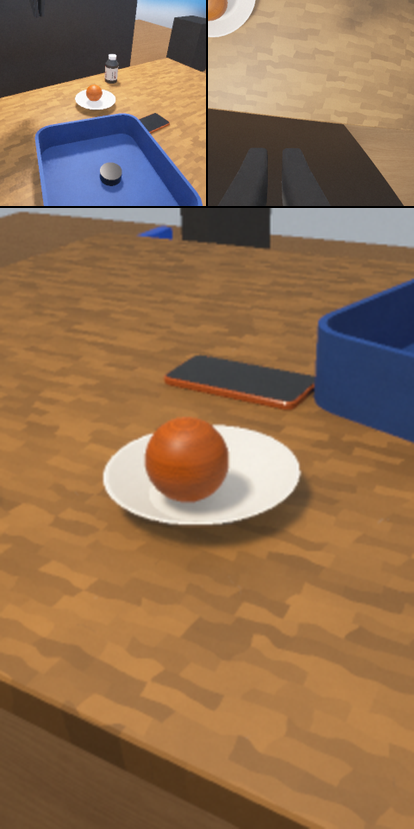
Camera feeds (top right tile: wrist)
[request] What is the depth value of the ball at (210, 4)?
[reply] It's roughly 0.255 m from the lens.
[request] What is the depth value of the plate at (226, 22)?
[reply] It's roughly 0.315 m from the lens.
[request] What is the depth value of point (281, 204)?
[reply] It's roughly 0.551 m from the lens.
[request] What is the depth value of point (402, 29)?
[reply] It's roughly 0.374 m from the lens.
